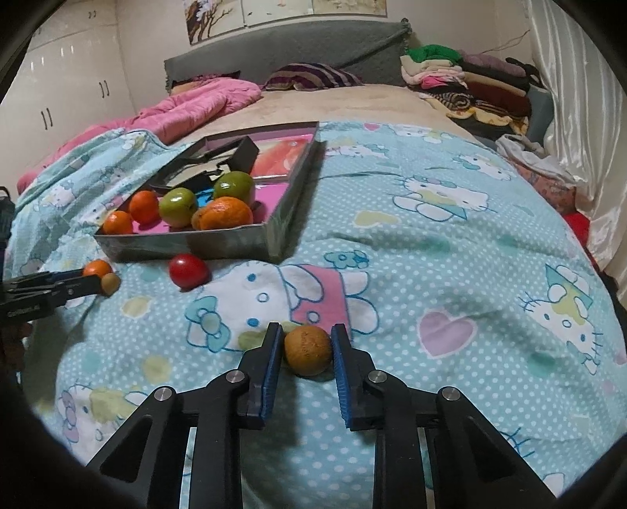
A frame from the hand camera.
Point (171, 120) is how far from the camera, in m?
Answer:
0.541 m.
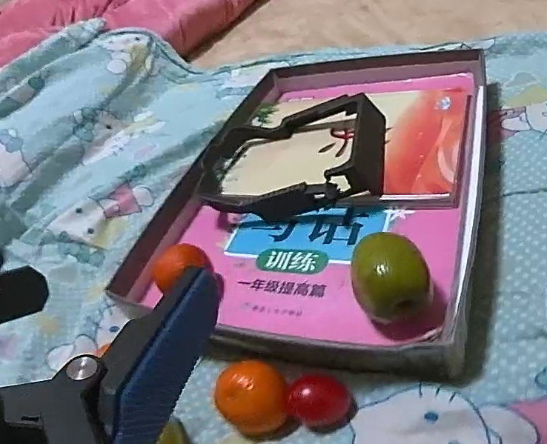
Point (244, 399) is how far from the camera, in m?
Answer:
0.217 m.
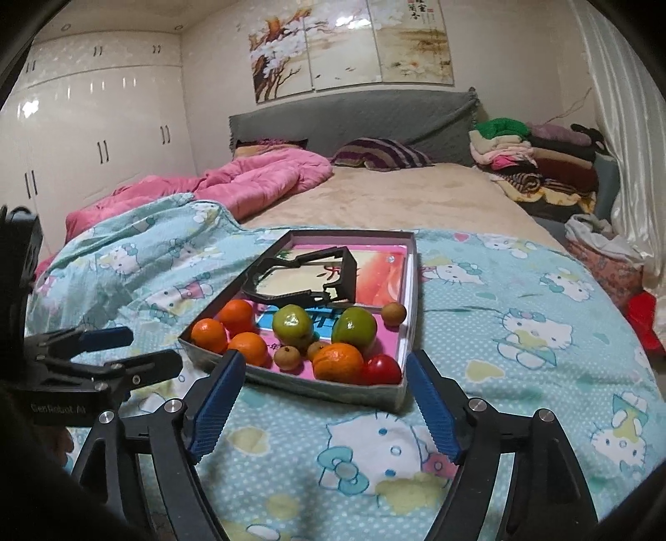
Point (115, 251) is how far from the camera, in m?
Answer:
0.373 m.
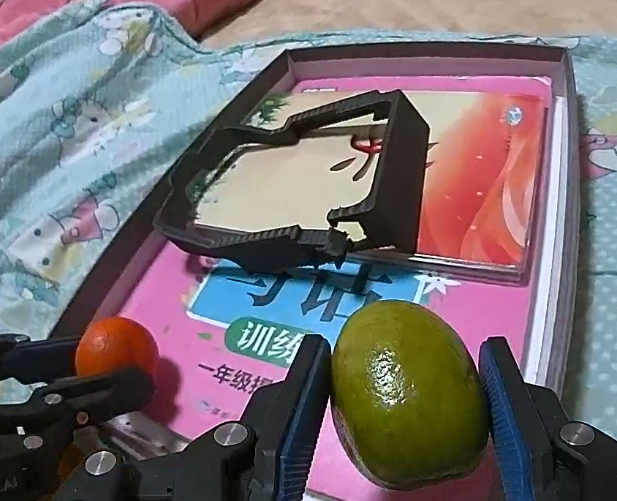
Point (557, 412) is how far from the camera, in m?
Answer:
0.076 m.
